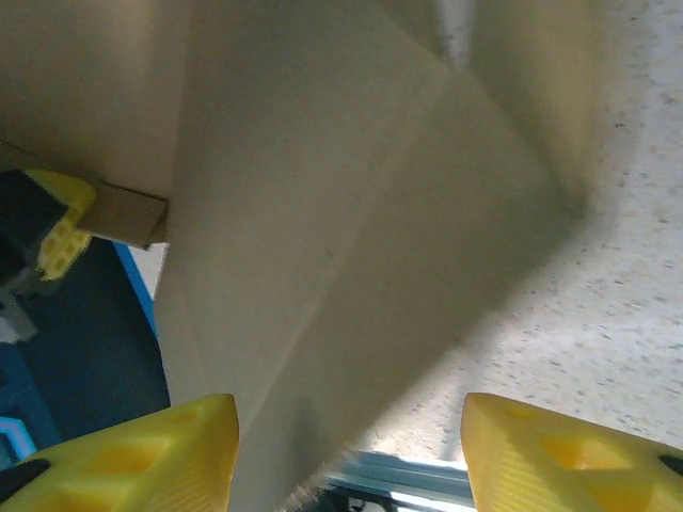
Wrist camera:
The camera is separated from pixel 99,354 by 649 millimeters.
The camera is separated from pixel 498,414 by 77 millimeters.
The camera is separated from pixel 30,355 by 587 millimeters.
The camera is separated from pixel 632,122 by 209 millimeters.
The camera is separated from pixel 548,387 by 284 millimeters.
